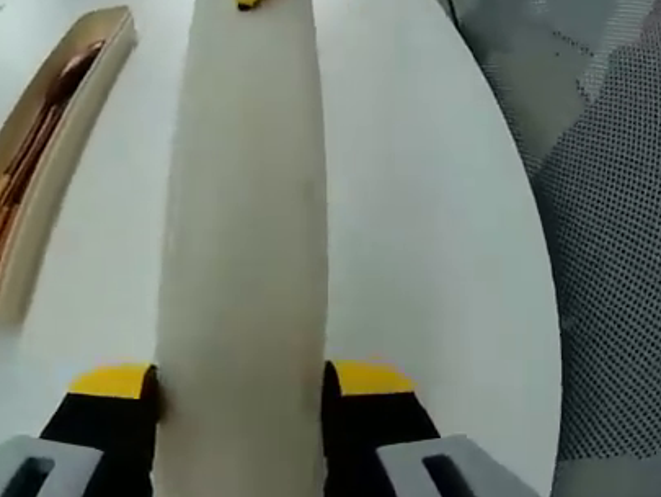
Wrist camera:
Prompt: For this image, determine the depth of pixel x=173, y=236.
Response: 10 centimeters

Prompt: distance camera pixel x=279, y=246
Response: 10 centimeters

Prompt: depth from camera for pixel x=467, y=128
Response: 20 centimeters

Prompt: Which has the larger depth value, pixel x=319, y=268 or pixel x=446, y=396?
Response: pixel x=446, y=396

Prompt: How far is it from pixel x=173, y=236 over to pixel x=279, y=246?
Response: 4 centimeters

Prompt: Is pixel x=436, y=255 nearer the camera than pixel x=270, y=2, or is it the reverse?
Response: pixel x=270, y=2

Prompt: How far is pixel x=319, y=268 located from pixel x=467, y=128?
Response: 15 centimeters

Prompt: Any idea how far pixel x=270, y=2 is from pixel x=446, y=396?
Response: 18 centimeters

